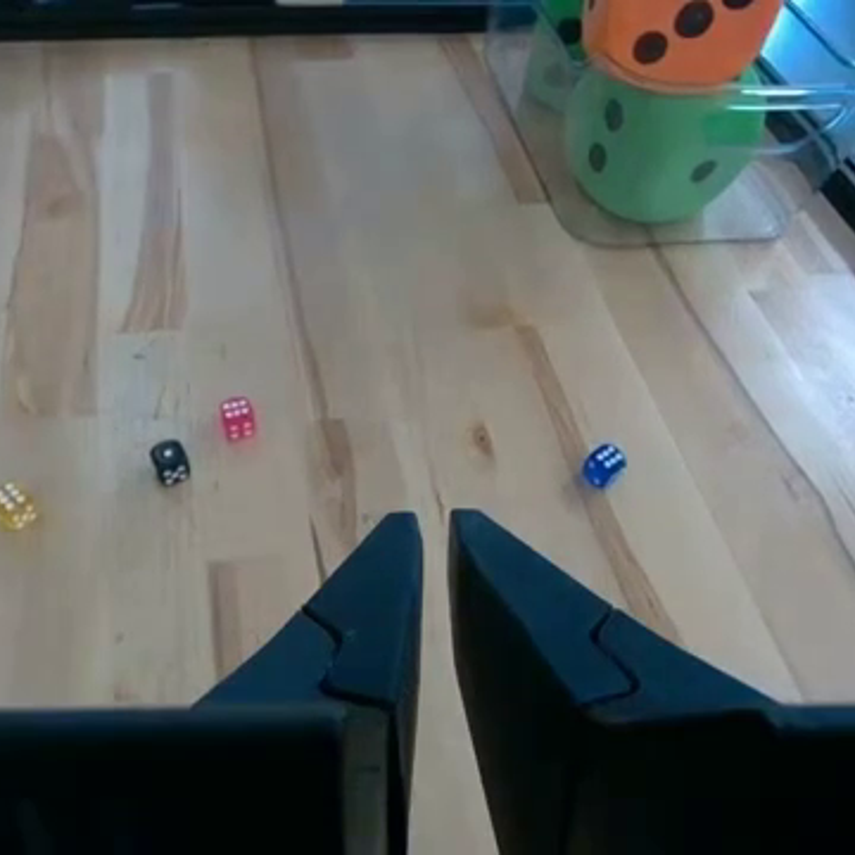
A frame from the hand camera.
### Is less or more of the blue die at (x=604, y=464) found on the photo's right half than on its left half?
more

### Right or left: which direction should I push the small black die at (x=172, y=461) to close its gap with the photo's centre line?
right

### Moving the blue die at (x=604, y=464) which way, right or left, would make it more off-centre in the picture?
right

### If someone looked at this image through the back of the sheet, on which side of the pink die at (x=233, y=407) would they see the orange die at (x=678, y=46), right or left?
left

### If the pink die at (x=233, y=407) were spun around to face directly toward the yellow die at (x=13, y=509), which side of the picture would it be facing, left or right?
left

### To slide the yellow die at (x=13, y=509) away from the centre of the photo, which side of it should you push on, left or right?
right

